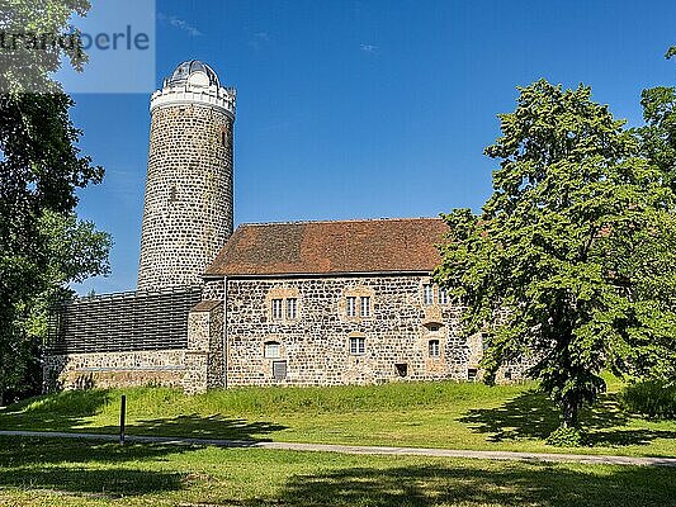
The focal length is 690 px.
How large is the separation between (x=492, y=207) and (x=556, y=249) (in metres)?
3.25

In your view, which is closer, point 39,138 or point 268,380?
point 39,138

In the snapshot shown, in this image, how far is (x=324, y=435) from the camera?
23334mm

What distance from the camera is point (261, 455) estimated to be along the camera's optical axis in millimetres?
17442

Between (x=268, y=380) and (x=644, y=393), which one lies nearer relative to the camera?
(x=644, y=393)

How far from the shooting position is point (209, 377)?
37321 millimetres

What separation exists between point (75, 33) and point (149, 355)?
26948 millimetres

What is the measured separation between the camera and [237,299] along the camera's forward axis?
39.4 metres

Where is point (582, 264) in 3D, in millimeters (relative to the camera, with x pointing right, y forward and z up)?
(7098, 20070, -313)

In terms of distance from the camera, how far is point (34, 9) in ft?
49.8

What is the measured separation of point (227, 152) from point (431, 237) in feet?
59.3

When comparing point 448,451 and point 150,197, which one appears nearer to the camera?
point 448,451

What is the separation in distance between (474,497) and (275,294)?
28331 mm

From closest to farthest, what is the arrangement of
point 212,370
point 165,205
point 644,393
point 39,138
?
point 39,138 < point 644,393 < point 212,370 < point 165,205

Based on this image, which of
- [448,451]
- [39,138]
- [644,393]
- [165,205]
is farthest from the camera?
[165,205]

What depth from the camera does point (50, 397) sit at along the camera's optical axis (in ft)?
127

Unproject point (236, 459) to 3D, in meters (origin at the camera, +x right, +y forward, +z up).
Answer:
(-2.44, 16.74, -4.96)

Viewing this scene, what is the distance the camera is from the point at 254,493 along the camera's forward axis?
37.5ft

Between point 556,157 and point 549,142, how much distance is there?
21.0 inches

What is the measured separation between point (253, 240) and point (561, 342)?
24272mm

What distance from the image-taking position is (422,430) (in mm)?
25298

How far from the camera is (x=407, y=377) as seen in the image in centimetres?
3765

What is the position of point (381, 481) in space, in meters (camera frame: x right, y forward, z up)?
(0.82, 13.18, -4.32)
